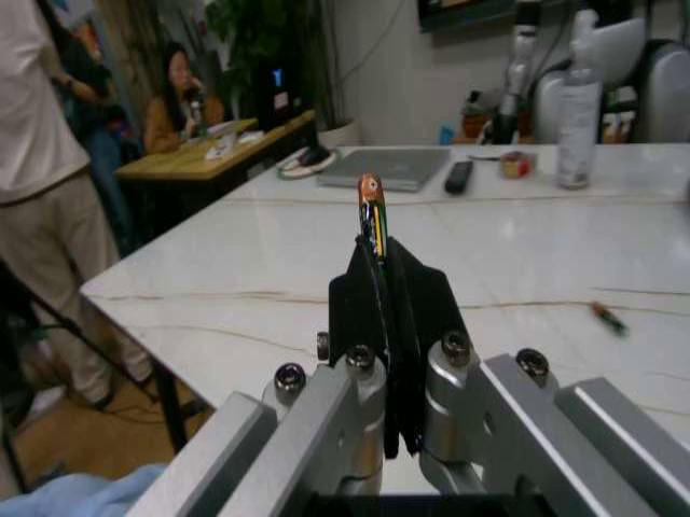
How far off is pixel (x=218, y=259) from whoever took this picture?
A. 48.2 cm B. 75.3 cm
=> B
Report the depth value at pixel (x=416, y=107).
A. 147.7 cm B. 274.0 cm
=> B
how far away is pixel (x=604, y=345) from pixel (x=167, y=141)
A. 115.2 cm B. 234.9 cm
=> B
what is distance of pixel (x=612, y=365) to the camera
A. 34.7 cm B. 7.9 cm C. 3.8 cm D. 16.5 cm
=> A
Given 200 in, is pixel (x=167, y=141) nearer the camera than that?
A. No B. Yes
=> B
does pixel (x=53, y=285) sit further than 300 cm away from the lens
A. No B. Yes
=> A
